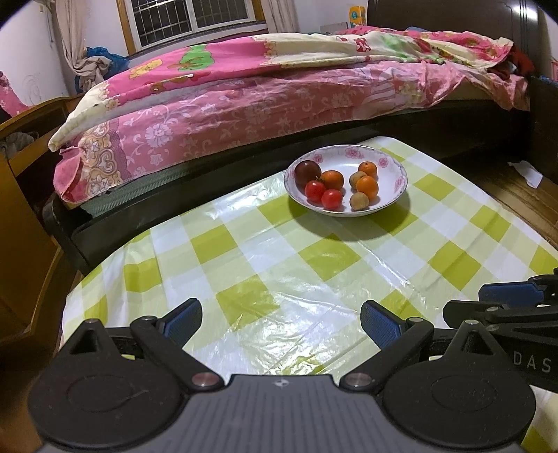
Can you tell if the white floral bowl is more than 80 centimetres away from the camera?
No
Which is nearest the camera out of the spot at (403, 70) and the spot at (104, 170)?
spot at (104, 170)
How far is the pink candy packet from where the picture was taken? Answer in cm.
Pink candy packet not found
